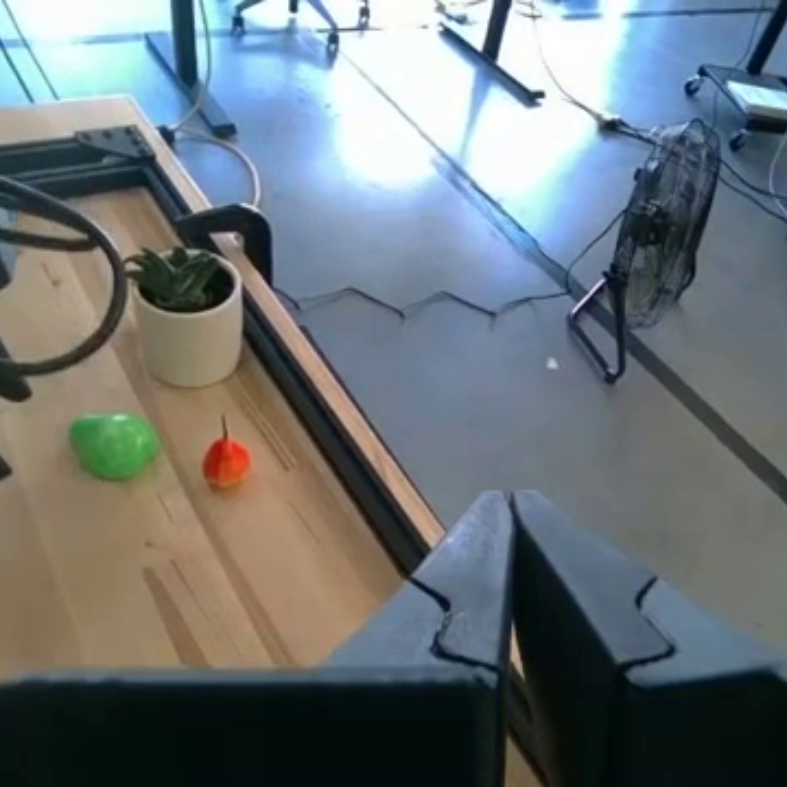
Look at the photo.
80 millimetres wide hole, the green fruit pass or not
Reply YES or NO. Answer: YES
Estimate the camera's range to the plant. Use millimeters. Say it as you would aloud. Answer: Five hundred three millimetres
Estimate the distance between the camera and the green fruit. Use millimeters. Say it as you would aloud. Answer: Four hundred sixty-eight millimetres
